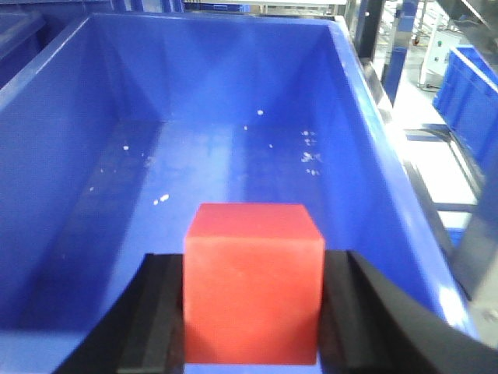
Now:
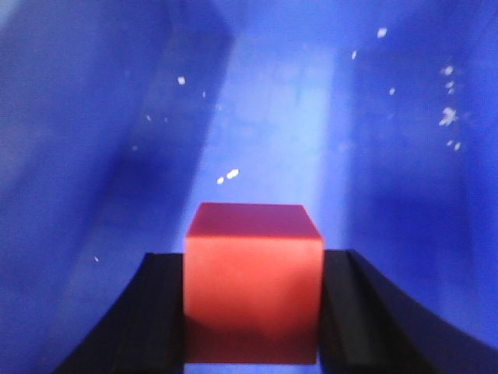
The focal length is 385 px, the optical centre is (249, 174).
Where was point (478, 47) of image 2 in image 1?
[316, 114]
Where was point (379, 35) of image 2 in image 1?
[258, 114]
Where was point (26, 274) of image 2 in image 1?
[19, 249]
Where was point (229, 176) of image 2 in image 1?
[162, 199]
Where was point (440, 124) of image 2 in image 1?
[302, 161]
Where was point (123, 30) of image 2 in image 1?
[86, 110]
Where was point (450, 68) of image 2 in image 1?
[306, 132]
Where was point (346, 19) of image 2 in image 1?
[236, 105]
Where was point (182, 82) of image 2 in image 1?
[126, 148]
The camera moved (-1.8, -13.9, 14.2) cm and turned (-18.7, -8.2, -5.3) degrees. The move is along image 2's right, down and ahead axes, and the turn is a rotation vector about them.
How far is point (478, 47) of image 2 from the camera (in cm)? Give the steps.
In image 1: (316, 114)
Lens distortion: small
Without the rotation = (316, 114) rotated by (18.7, 8.2, 5.3) degrees = (399, -22)
Disparity in x = 399 − 478 = -79 px
Pixels from centre = 399 − 249 = 150 px
Depth = (focal length × move right − pixels from centre × move ahead) / disparity = (385 × (-1.8) − 150 × 14.2) / (-79) = (-693 − 2130) / (-79) = -2823 / (-79) = 35.7 cm
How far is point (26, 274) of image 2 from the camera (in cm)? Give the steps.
In image 1: (19, 249)
Lens distortion: small
Without the rotation = (19, 249) rotated by (18.7, 8.2, 5.3) degrees = (89, 104)
Disparity in y = 104 − 274 = -170 px
Pixels from centre = 104 − 174 = -70 px
Depth = (focal length × move down − pixels from centre × move ahead) / disparity = (385 × (-13.9) − (-70) × 14.2) / (-170) = (-5351.5 − (-994)) / (-170) = -4357.5 / (-170) = 25.6 cm
